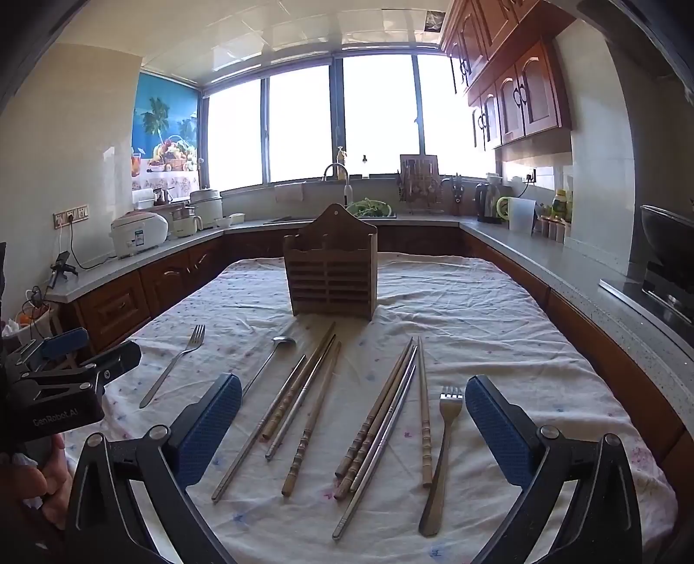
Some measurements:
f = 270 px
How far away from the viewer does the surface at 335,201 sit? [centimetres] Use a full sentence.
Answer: The distance from the camera to the surface at 335,201 comes out to 189.4 centimeters.
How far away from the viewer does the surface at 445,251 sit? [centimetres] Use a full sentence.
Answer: The distance from the camera to the surface at 445,251 comes out to 139.3 centimeters.
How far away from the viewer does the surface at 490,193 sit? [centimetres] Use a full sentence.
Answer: The distance from the camera to the surface at 490,193 comes out to 127.5 centimeters.
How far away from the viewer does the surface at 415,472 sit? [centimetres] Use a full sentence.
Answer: The distance from the camera to the surface at 415,472 comes out to 17.8 centimeters.
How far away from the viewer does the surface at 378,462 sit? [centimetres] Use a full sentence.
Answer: The distance from the camera to the surface at 378,462 comes out to 19.0 centimeters.
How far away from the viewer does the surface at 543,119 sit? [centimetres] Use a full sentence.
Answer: The distance from the camera to the surface at 543,119 comes out to 67.0 centimeters.
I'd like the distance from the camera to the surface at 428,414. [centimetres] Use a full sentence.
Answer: Seen from the camera, the surface at 428,414 lies at a depth of 23.6 centimeters.
